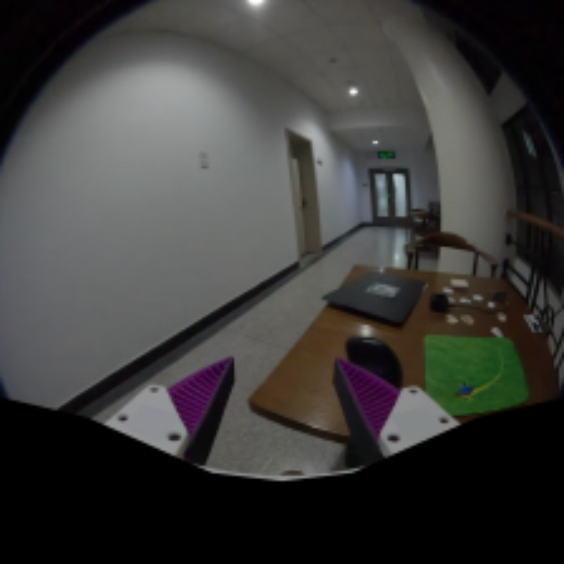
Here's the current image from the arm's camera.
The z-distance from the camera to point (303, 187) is 3.5 m.
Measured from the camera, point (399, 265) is 2.9 m away.
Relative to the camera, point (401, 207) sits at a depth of 5.6 m.
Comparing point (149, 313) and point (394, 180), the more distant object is point (394, 180).
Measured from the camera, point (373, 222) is 6.3 m away.
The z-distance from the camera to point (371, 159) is 5.6 m.
